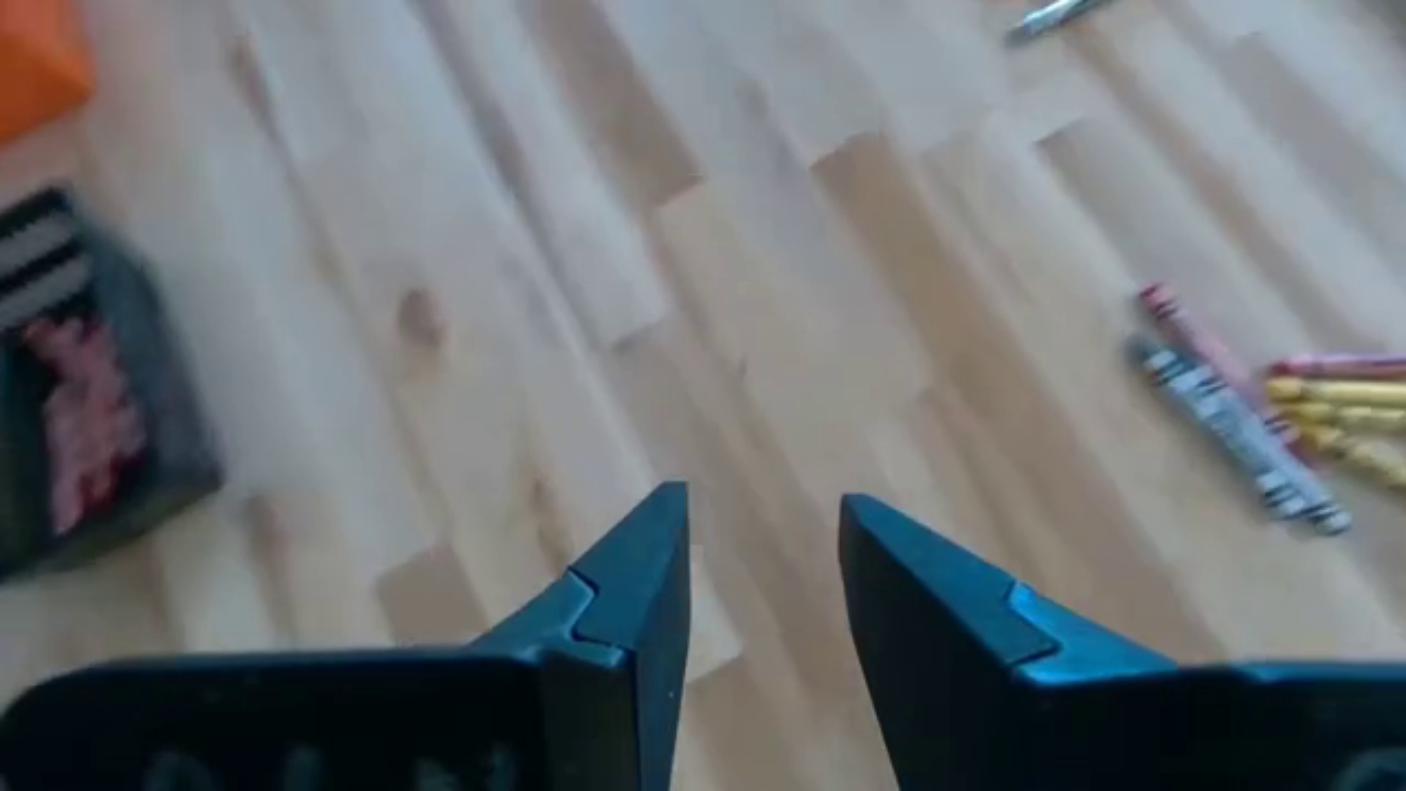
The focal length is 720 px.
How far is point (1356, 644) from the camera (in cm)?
26.6
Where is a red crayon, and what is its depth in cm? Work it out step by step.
Position in the image: (1183, 328)
Opposite edges: (1145, 289), (1314, 462)
Size in the image = √((1314 − 1145)² + (462 − 289)²) = 242 px
Physical size ≈ 9.3 cm
Distance from the camera = focal length × physical size ÷ size in the image = 720 × 9.3 ÷ 242 = 27.7 cm
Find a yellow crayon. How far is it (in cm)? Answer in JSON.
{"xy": [1369, 394], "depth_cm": 27.7}
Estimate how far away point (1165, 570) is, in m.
0.279
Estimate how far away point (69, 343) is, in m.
0.341
